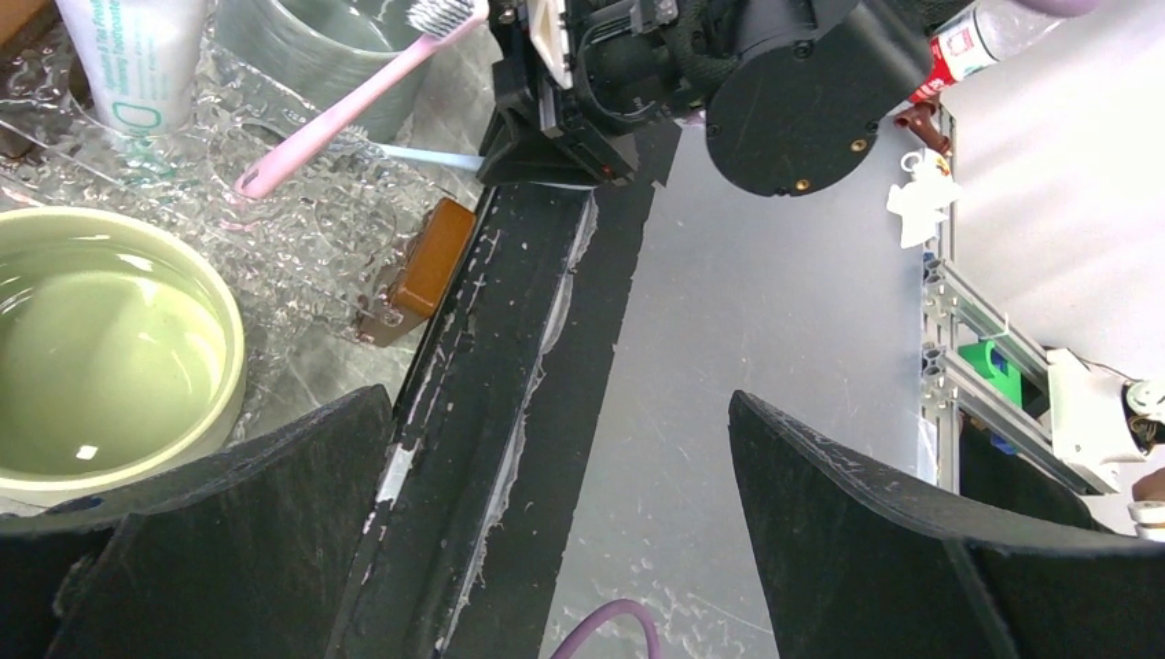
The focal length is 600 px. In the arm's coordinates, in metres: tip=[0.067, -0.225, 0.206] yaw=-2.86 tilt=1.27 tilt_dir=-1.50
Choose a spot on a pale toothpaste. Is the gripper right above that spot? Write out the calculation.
Pale toothpaste: at (135, 35)
Where the gripper would land: (361, 463)
Gap right in the image ≈ -0.115 m
Gap up in the image ≈ 0.121 m
Image right, in the arm's axes = (cos(yaw), sin(yaw)) = (cos(-2.86), sin(-2.86)) = (-0.961, -0.278)
Image up, in the arm's axes = (-sin(yaw), cos(yaw)) = (0.278, -0.961)
Move = gap right × image right + gap up × image up = -0.115 × (-0.961, -0.278) + 0.121 × (0.278, -0.961) = (0.144, -0.084) m
New position = tip + move = (0.067, -0.225) + (0.144, -0.084) = (0.211, -0.309) m
Distance to move = √(0.144² + (-0.084)²) = 0.167 m
Lined up (within 0.02 m)? 0.167 ≥ 0.02, so no
